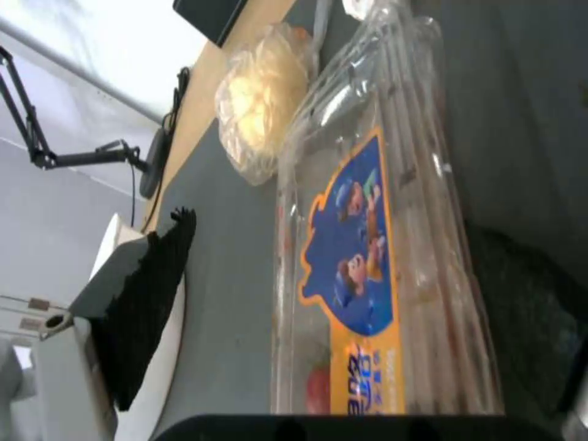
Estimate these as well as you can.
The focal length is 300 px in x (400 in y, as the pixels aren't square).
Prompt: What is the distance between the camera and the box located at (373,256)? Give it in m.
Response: 0.117

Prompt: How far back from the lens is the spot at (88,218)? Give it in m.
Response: 1.117

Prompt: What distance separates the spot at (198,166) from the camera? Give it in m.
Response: 0.466

